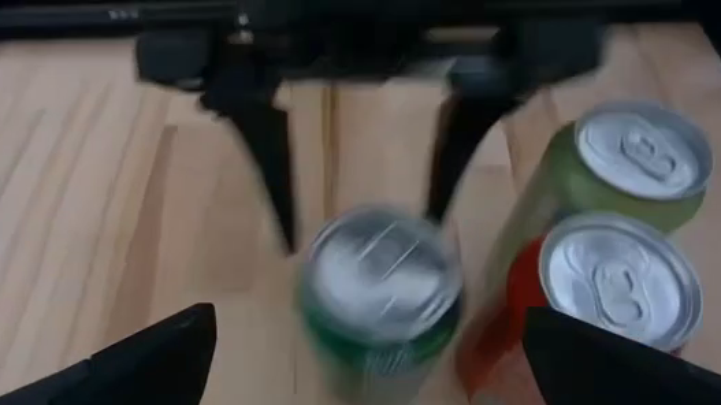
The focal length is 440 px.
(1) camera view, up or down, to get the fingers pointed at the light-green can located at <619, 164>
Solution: Up.
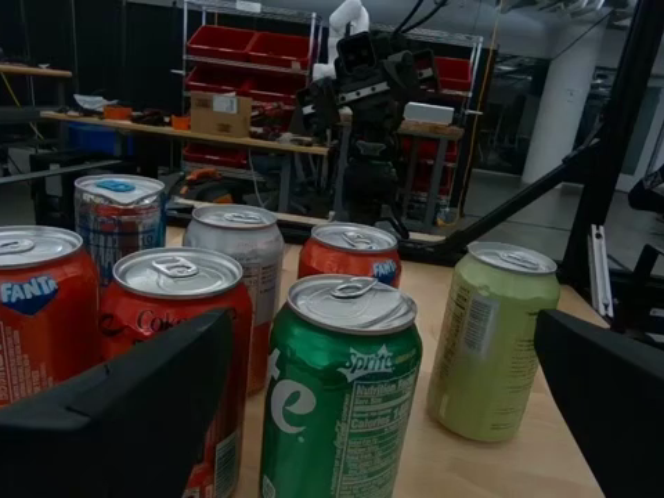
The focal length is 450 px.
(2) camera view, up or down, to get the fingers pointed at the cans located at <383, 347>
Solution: Down.
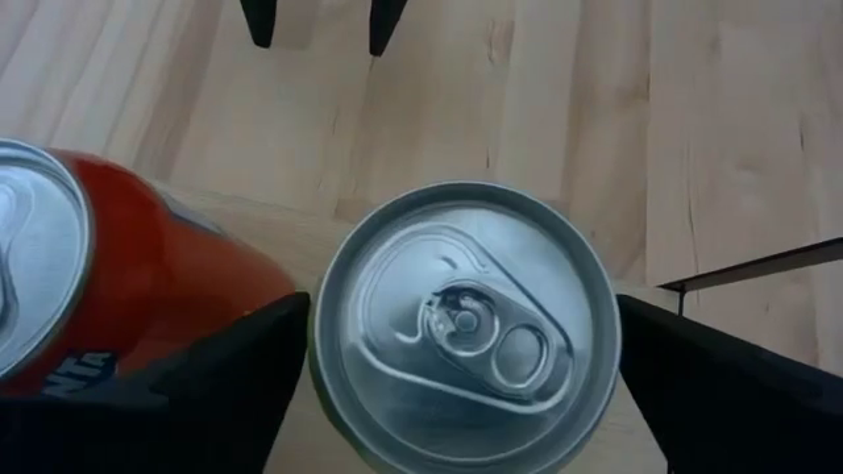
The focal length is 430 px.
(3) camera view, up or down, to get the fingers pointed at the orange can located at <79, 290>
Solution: Up.
